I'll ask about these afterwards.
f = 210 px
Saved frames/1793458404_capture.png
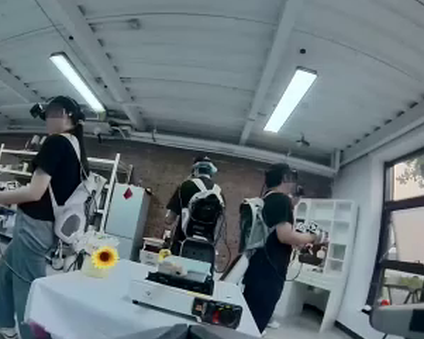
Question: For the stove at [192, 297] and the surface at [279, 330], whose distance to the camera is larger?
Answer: The surface at [279, 330].

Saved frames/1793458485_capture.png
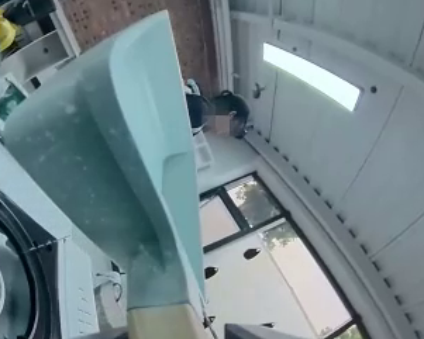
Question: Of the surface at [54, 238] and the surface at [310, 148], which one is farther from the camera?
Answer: the surface at [310, 148]

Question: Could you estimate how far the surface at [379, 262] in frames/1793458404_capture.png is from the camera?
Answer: Estimated at 250 centimetres.

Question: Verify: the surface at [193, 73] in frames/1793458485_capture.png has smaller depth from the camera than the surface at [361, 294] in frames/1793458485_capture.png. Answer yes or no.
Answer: no

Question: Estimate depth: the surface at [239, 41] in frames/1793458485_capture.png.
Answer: Its depth is about 321 centimetres.

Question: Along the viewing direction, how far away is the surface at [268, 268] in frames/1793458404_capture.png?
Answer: About 133 centimetres.

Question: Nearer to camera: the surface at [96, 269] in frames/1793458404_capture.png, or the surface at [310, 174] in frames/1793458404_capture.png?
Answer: It's the surface at [96, 269] in frames/1793458404_capture.png.

